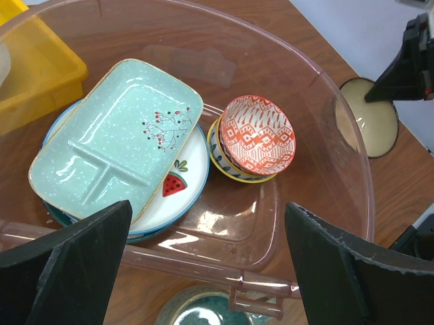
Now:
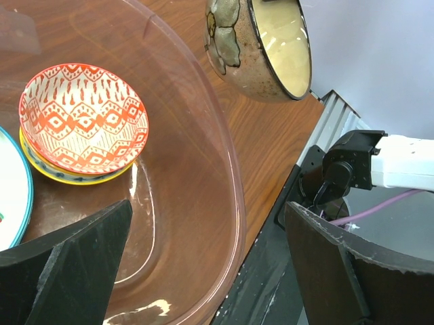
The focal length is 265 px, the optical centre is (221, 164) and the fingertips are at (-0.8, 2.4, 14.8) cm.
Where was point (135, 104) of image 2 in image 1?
[288, 133]
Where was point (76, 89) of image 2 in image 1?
[249, 113]
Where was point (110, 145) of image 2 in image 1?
[260, 158]
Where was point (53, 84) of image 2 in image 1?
[239, 107]
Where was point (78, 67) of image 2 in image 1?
[258, 99]
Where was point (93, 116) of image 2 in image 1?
[253, 135]
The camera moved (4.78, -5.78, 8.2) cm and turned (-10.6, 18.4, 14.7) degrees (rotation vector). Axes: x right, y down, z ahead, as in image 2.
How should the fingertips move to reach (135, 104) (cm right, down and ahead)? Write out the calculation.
In image 1: (288, 133)
Lens distortion: small
With the camera's turn undone = (288, 133) rotated by (10.6, -18.4, -14.7) degrees = (187, 78)
Disparity in x = 187 - 135 = 52 px
Pixels from centre = 187 - 221 = -34 px
Depth = (focal length * move right - pixels from centre * move ahead) / disparity = (265 * 4.78 - (-34) * 8.2) / 52 = (1266.7 - (-278.8)) / 52 = 1545.5 / 52 = 29.7 cm
Right of the camera = (x - centre x) * depth / focal length = (135 - 221) * 29.7 / 265 = -9.6 cm
Down from the camera = (y - centre y) * depth / focal length = (104 - 164) * 29.7 / 265 = -6.7 cm
Offset = (right, down, depth) - fingertips = (-9.6, -6.7, 29.7) - (-0.8, 2.4, 14.8) = (-8.8, -9.1, 14.9) cm
Between the fingers? no
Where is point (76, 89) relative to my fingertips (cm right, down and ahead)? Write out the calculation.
In image 1: (249, 113)
Lens distortion: small
With the camera's turn undone = (249, 113) rotated by (10.6, -18.4, -14.7) degrees = (141, 63)
Disparity in x = 141 - 76 = 65 px
Pixels from centre = 141 - 221 = -80 px
Depth = (focal length * move right - pixels from centre * move ahead) / disparity = (265 * 4.78 - (-80) * 8.2) / 65 = (1266.7 - (-656)) / 65 = 1922.7 / 65 = 29.6 cm
Right of the camera ~ -16.4 cm
Down from the camera ~ -8.6 cm
Offset = (right, down, depth) - fingertips = (-16.4, -8.6, 29.6) - (-0.8, 2.4, 14.8) = (-15.6, -11.0, 14.8) cm
Between the fingers? no
